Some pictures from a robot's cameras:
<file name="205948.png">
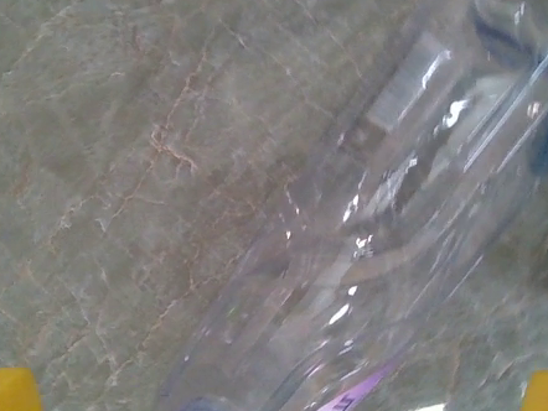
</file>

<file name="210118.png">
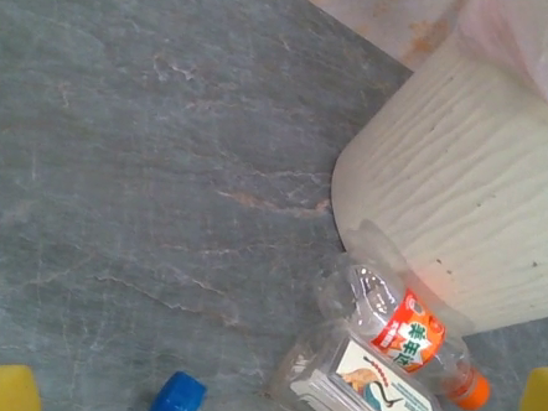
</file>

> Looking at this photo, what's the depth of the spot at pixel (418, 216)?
34.4 centimetres
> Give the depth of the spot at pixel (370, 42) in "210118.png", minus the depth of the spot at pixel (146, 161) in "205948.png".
41.6 centimetres
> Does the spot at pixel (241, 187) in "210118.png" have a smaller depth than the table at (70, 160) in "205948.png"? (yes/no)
no
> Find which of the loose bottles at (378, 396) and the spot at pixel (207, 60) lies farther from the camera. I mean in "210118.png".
the spot at pixel (207, 60)
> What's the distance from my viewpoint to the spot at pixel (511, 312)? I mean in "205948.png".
16.5 centimetres
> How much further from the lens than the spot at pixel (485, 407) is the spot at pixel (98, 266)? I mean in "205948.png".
3.1 centimetres
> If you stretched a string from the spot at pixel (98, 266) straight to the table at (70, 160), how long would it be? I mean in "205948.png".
4.6 centimetres
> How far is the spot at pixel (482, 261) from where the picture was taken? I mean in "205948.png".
16.4 centimetres
